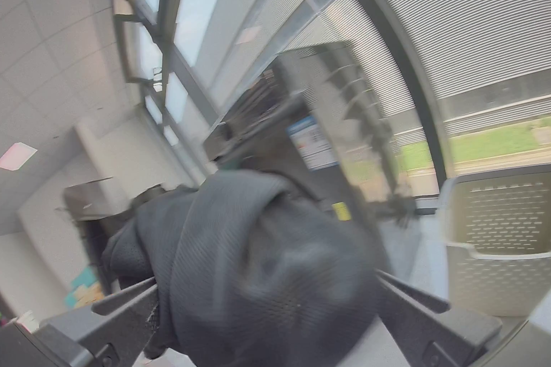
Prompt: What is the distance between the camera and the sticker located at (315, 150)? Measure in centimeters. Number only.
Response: 36.3

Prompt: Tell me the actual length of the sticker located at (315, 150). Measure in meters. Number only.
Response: 0.107

